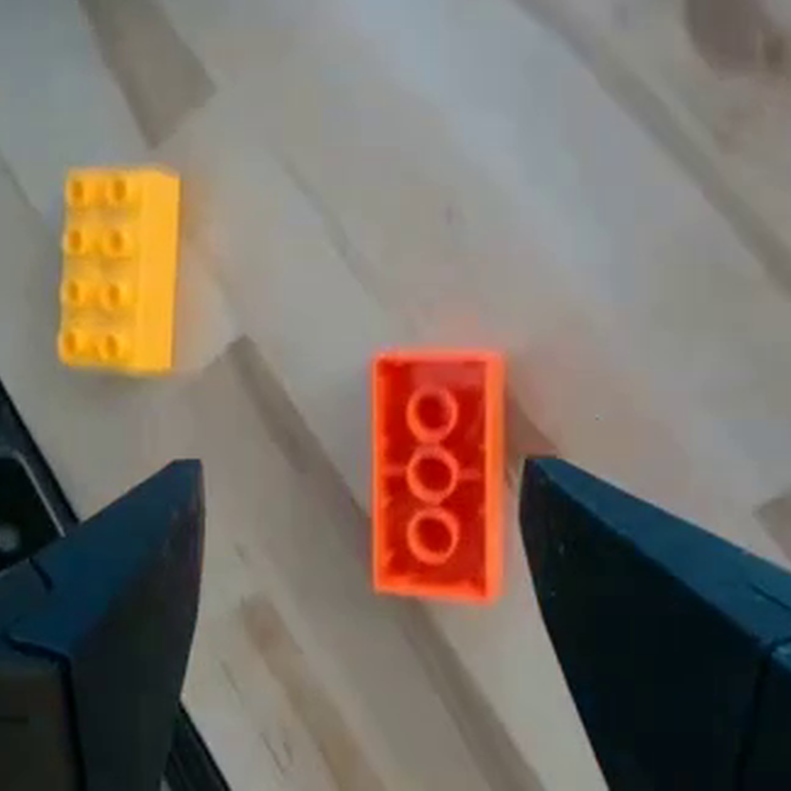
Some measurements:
<question>Dragging the mouse pointer from the orange-red block at (438, 386) to the yellow two-by-four brick at (123, 201) in this image, which way would it move, left or right?</question>
<answer>Left.</answer>
<question>If the yellow two-by-four brick at (123, 201) and the orange-red block at (438, 386) traded places in a tray, with the yellow two-by-four brick at (123, 201) moving to where the orange-red block at (438, 386) is, which way in the image would the yellow two-by-four brick at (123, 201) move, left or right?</question>
<answer>Right.</answer>
<question>Suppose the image is a map with north at the top. Is the orange-red block at (438, 386) north of the yellow two-by-four brick at (123, 201)?</question>
<answer>No.</answer>
